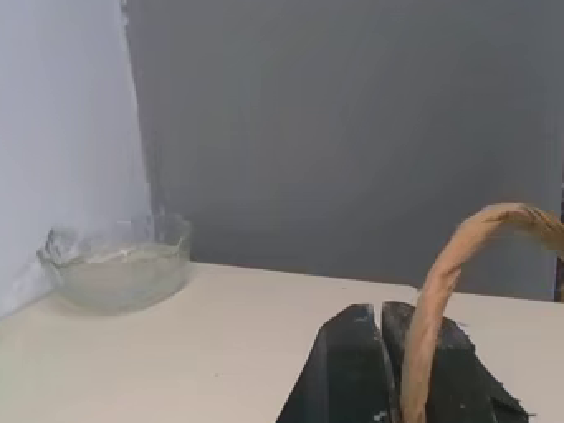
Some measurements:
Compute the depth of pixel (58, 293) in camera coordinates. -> 29.3 in
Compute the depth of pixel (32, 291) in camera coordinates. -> 28.6 in
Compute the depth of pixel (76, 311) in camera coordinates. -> 27.4 in
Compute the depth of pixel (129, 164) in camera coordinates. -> 34.4 in
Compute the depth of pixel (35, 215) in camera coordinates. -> 28.8 in
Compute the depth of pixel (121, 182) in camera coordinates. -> 33.8 in
